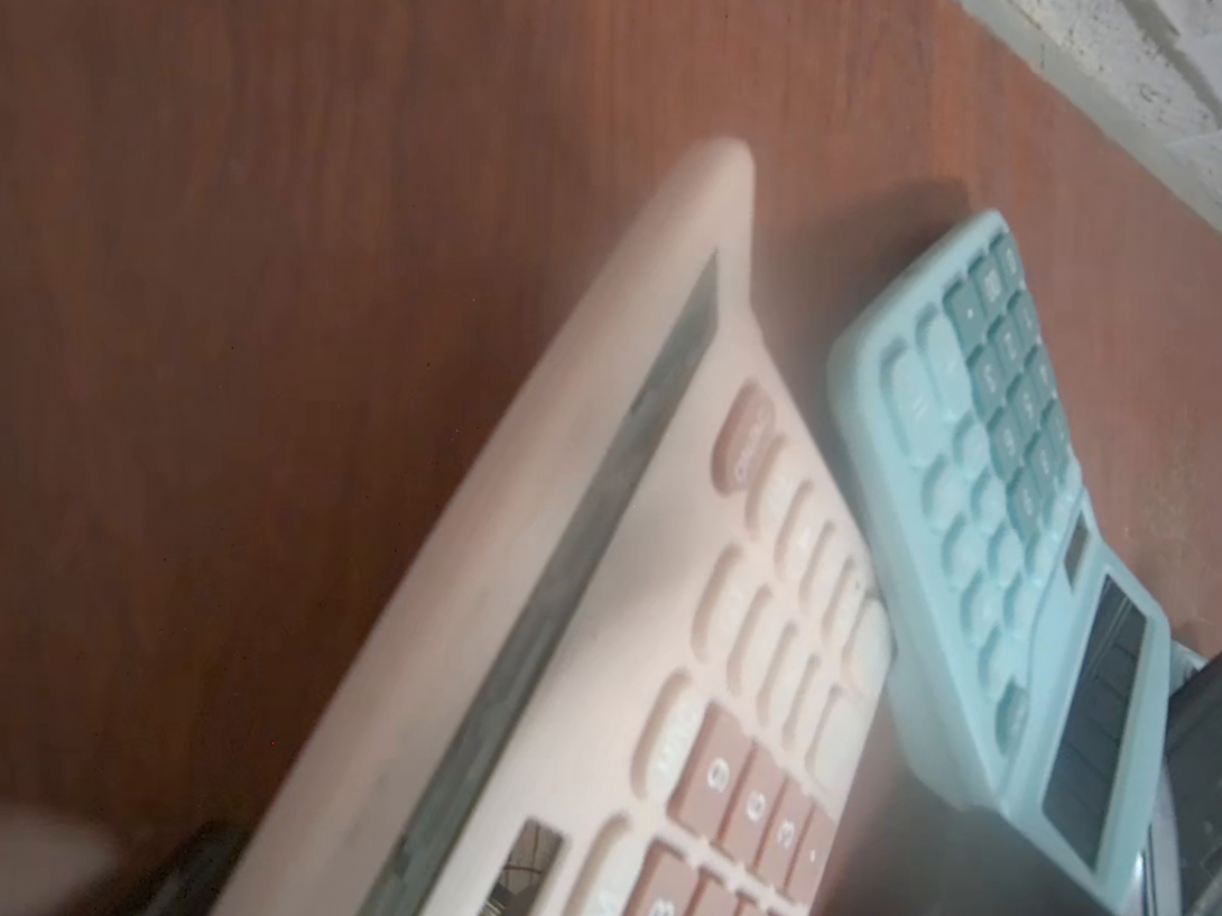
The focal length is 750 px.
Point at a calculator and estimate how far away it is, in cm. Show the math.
Position in the image: (1030, 678)
Edge pixels: (879, 297), (1122, 904)
Apparent size = sqrt((1122 - 879)^2 + (904 - 297)^2) = 654 px
True size ≈ 14.9 cm
Depth = focal length * true size / apparent size = 750 * 14.9 / 654 = 17.1 cm
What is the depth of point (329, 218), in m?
0.111
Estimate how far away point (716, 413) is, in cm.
10.3
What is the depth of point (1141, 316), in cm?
39.1
